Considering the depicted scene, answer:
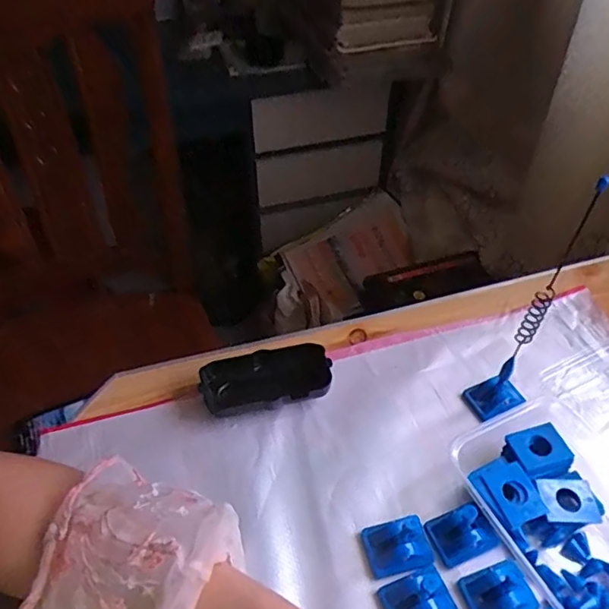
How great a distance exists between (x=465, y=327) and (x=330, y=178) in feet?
2.637

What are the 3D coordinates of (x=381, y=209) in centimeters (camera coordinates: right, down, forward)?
(18.0, -22.2, 126.2)

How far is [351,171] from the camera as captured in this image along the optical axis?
1274 millimetres

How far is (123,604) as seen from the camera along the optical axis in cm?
30.5

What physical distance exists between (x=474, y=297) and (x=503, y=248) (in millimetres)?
532

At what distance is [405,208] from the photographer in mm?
1367

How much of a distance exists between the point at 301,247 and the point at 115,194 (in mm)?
459

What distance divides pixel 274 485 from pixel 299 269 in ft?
2.941

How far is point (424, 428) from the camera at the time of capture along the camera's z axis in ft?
1.491

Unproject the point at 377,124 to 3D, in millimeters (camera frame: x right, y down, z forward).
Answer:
(162, -403, 1209)

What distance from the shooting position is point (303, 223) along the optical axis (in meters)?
1.281

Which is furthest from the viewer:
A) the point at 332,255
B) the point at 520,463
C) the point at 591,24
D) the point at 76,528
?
the point at 332,255

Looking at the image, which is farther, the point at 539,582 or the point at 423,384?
the point at 423,384

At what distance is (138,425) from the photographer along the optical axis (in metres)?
0.458

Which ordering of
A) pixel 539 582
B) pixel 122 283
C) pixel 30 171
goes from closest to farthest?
1. pixel 539 582
2. pixel 30 171
3. pixel 122 283

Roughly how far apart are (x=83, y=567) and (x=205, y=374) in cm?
19.1

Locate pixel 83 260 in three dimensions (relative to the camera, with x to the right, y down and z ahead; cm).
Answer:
(-42.8, -8.4, 104.5)

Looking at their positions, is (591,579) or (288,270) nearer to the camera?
(591,579)

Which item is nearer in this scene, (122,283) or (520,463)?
(520,463)

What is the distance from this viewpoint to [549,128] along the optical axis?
86.5 centimetres

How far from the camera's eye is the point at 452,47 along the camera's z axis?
113.7cm

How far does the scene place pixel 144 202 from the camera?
1.053 m

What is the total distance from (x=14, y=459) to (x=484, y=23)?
1162 millimetres
